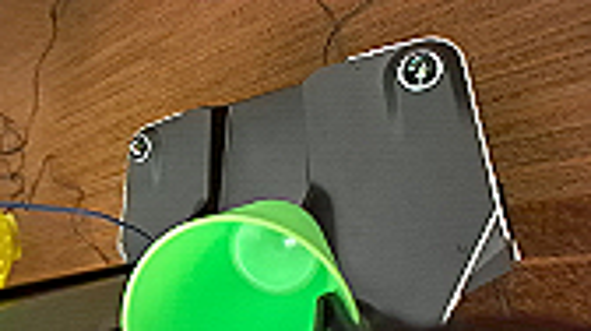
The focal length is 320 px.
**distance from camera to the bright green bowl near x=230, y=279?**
Estimated at 174 mm.

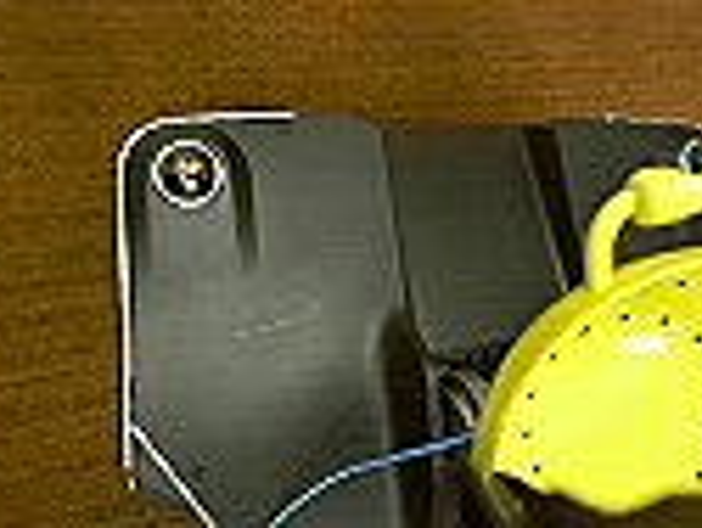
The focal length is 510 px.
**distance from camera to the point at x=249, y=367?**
Estimated at 410 mm.

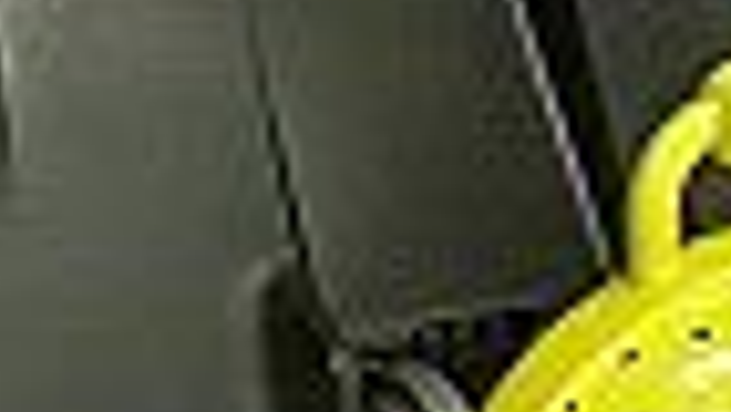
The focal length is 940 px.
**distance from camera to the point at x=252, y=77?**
Estimated at 457 mm.

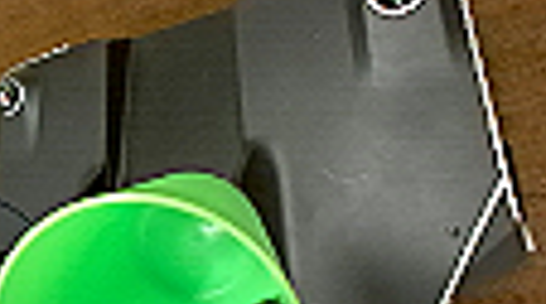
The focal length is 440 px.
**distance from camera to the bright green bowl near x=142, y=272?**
Estimated at 174 mm.

